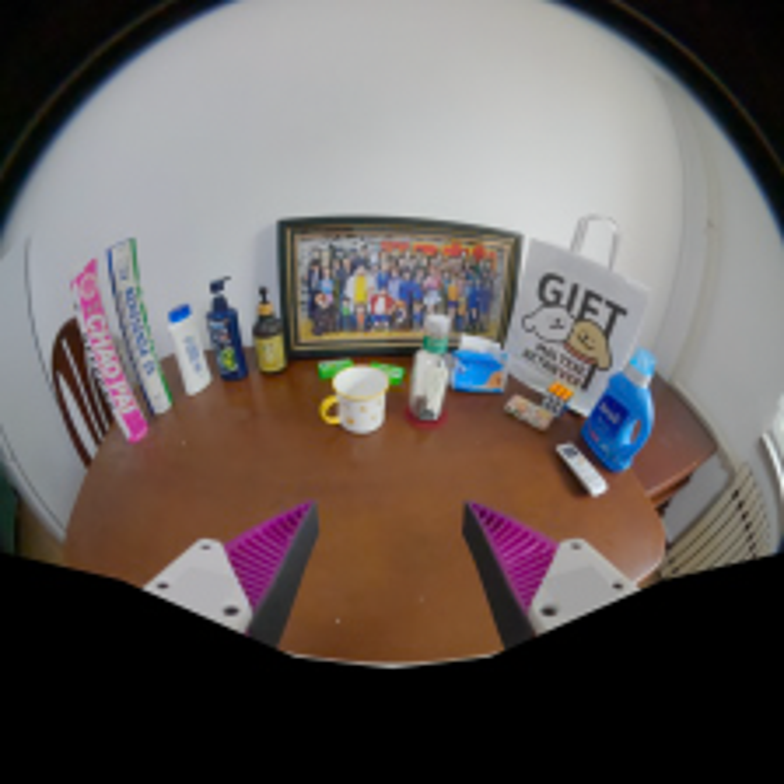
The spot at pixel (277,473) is 0 inches above the tabletop.
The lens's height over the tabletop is 16 inches.
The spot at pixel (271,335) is 4 inches above the tabletop.
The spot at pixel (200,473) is 0 inches above the tabletop.
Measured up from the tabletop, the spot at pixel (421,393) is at 3 inches.
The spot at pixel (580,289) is 11 inches above the tabletop.
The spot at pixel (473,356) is 3 inches above the tabletop.
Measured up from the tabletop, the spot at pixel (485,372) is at 2 inches.
